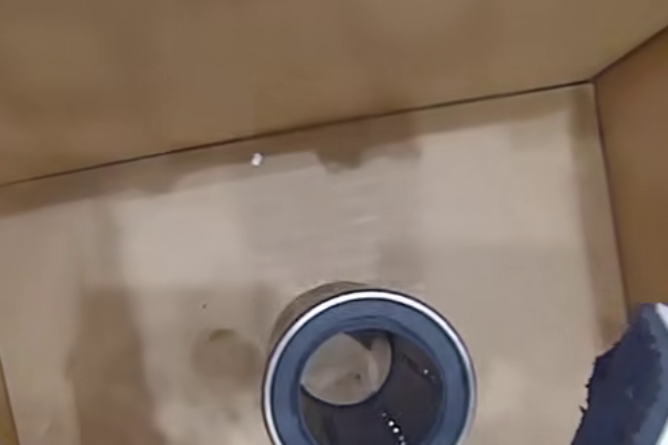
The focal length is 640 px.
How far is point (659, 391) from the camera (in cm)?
8.4
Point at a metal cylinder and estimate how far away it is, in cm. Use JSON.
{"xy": [371, 377], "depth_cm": 21.8}
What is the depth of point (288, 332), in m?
0.150
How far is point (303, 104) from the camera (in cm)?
18.0
